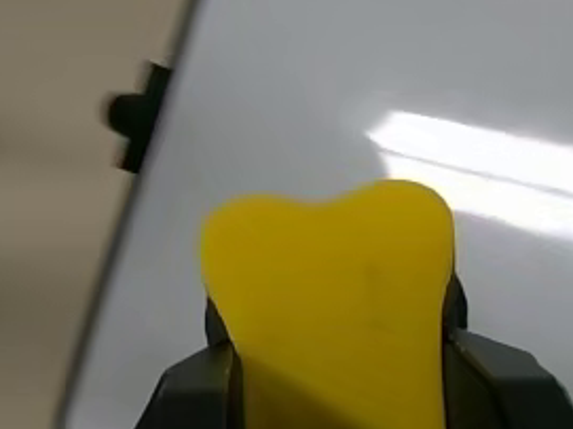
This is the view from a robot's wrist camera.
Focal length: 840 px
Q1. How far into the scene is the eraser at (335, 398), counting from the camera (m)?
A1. Its depth is about 0.094 m.

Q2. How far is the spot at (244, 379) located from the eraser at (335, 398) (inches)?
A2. About 0.4 in, straight-line.

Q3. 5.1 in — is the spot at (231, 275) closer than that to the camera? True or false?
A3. True

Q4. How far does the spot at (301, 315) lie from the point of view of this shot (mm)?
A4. Approximately 97 mm.

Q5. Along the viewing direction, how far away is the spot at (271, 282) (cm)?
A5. Roughly 9.9 cm from the viewpoint.

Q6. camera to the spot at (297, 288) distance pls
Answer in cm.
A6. The depth is 9.9 cm.

